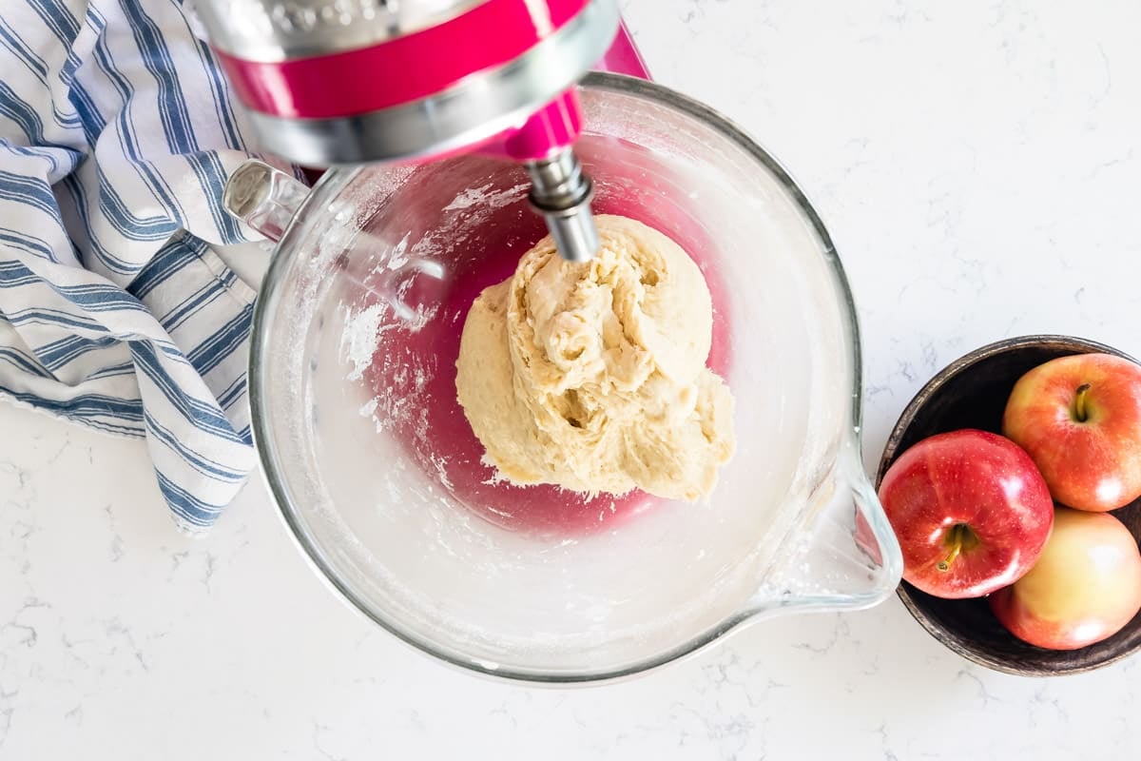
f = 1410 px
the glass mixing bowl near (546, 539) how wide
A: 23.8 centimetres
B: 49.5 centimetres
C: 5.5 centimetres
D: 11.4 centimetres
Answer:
A
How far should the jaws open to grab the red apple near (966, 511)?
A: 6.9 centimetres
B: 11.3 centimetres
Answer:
A
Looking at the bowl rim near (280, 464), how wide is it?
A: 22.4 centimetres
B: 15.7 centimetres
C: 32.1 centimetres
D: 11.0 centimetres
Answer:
A
